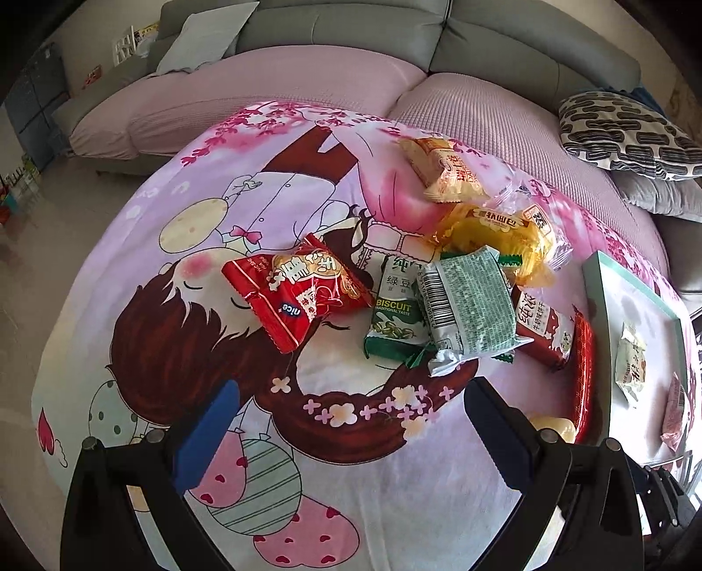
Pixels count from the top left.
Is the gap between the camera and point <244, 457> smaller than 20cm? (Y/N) Y
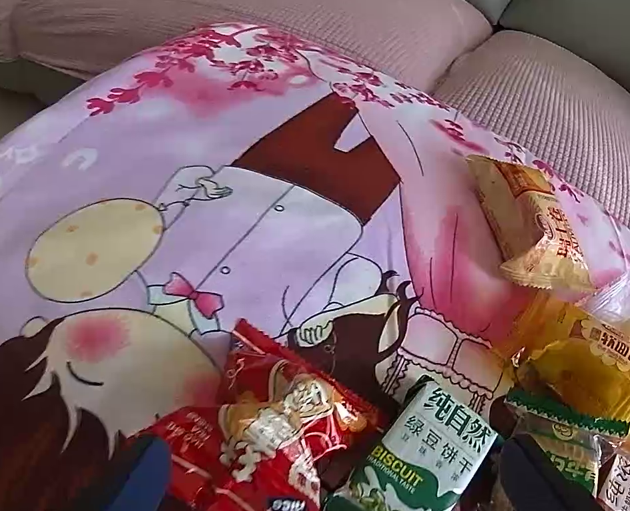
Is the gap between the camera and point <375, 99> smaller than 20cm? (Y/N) N
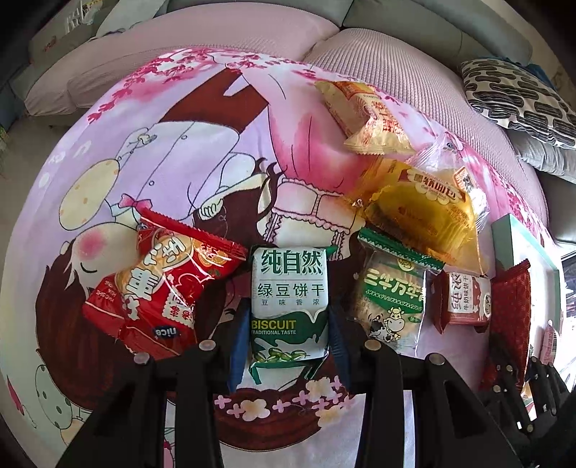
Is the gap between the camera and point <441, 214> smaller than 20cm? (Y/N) Y
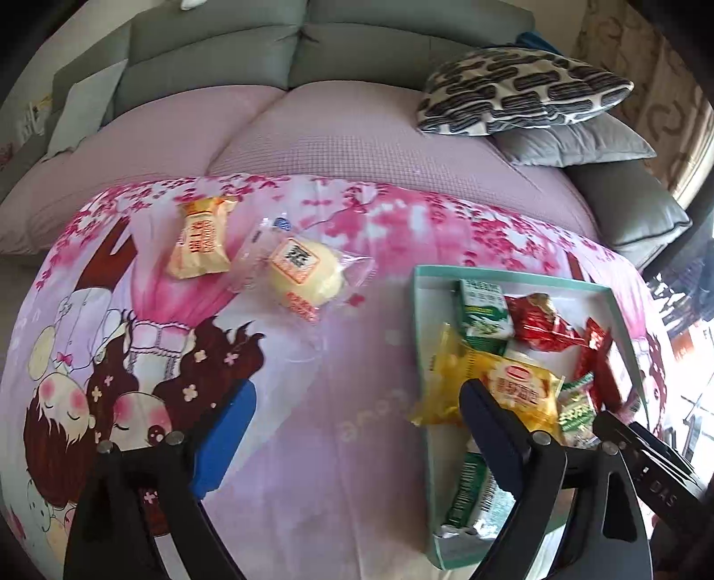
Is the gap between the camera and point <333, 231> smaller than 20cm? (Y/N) N
